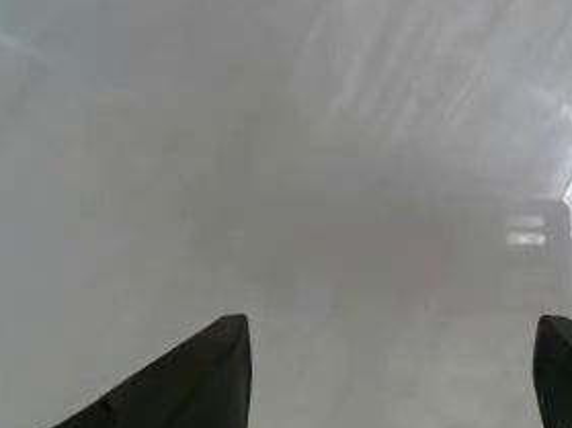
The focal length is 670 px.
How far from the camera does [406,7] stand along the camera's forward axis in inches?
6.73

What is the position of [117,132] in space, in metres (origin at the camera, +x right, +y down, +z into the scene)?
(-0.045, -0.022, 0.183)

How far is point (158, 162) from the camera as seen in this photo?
182 mm

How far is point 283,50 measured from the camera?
17.6cm

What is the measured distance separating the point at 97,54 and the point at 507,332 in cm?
13.3

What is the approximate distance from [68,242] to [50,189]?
0.050ft

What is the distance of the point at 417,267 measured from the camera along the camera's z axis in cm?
17.5

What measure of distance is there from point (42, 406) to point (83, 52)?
9.9cm

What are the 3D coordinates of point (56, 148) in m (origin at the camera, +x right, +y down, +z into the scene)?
(-0.062, -0.018, 0.185)

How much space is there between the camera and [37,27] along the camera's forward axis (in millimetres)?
183

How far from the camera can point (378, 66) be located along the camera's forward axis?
0.568ft

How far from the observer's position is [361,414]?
0.587 ft

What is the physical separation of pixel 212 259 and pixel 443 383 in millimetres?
72

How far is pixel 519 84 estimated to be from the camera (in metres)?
0.169

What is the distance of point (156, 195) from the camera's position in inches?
7.18

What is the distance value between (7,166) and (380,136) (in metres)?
0.102

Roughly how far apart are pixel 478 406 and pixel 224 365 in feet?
0.371

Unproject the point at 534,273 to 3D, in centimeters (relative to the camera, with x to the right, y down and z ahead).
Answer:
(6.6, 1.6, 17.1)
